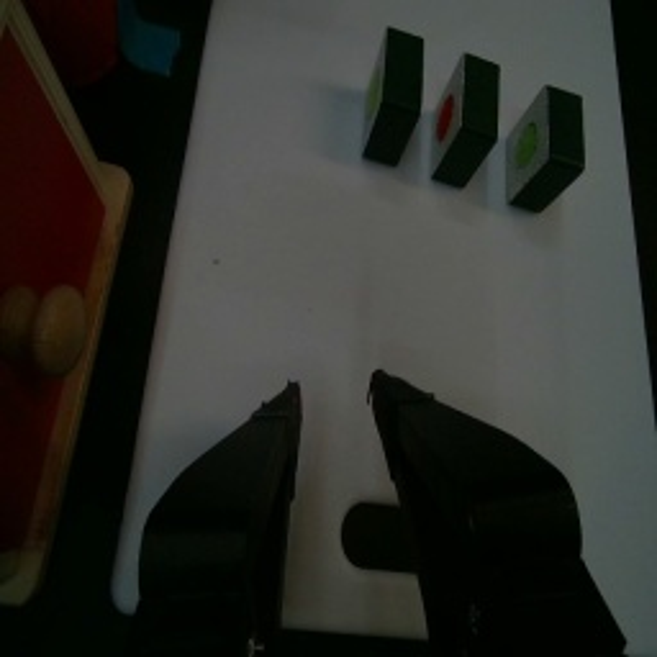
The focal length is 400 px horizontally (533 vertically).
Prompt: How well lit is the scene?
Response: Dimly lit and rather dark

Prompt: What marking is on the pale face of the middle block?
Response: It has a red round spot on it.

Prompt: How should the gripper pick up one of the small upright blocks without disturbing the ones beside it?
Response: Line the fingers up with the gaps on either side of it, close gently, and lift straight up.

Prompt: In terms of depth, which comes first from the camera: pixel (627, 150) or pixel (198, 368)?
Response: pixel (198, 368)

